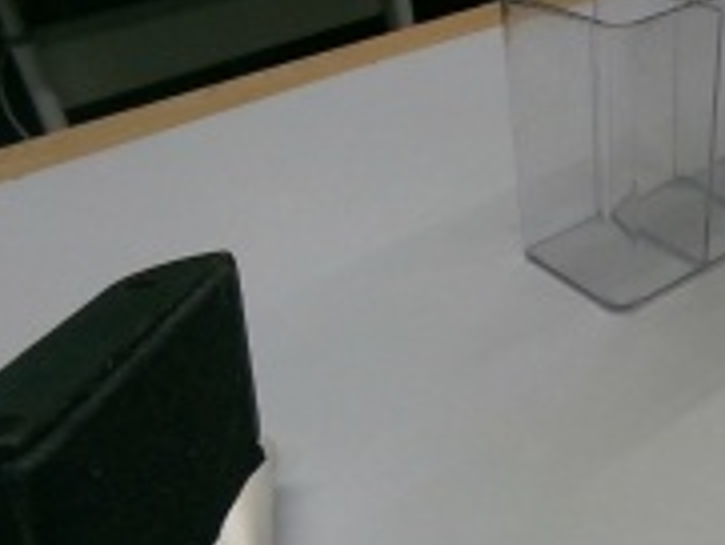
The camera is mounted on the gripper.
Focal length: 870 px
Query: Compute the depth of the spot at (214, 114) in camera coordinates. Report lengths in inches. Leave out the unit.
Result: 22.3
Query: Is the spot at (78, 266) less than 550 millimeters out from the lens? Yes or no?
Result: Yes
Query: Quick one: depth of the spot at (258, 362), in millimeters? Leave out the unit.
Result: 314
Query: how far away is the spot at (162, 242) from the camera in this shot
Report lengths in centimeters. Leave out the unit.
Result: 40.0
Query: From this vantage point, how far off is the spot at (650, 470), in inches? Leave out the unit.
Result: 9.2
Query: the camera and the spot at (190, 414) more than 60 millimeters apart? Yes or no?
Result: Yes
